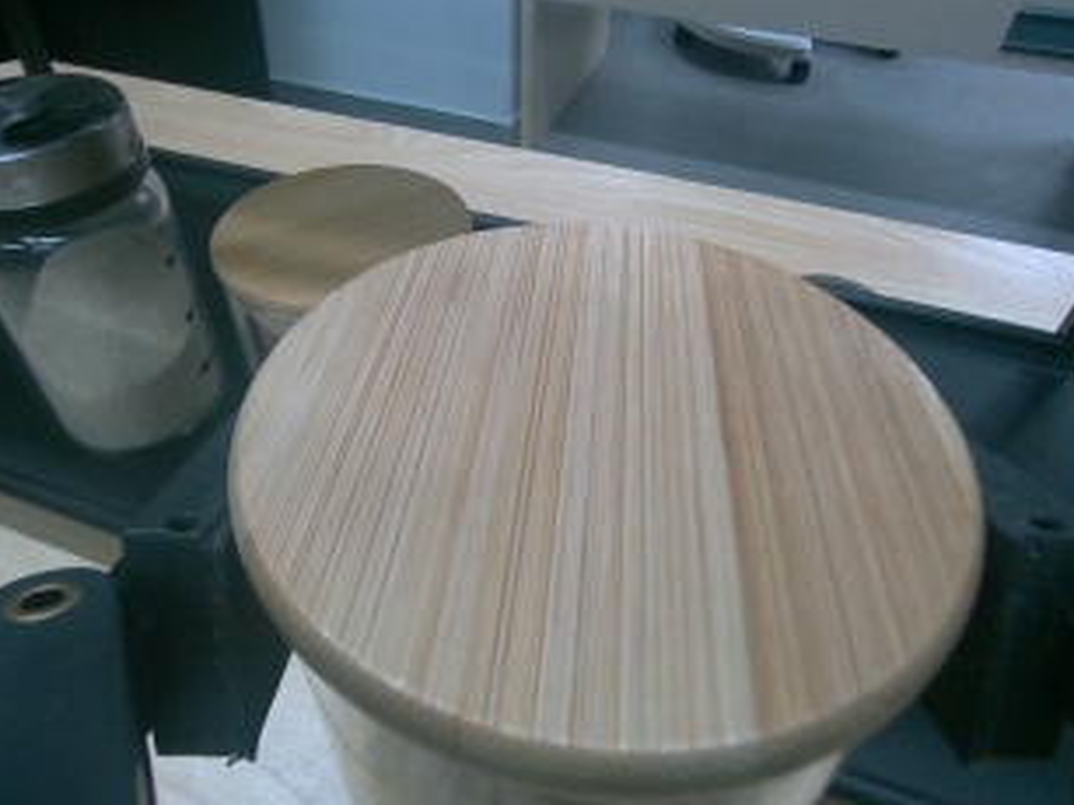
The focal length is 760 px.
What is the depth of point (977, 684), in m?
0.073
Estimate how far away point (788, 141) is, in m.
1.698
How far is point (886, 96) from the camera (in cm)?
187.0
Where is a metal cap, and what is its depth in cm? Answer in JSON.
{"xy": [36, 155], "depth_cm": 17.9}
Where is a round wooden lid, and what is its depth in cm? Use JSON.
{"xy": [606, 491], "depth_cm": 6.7}
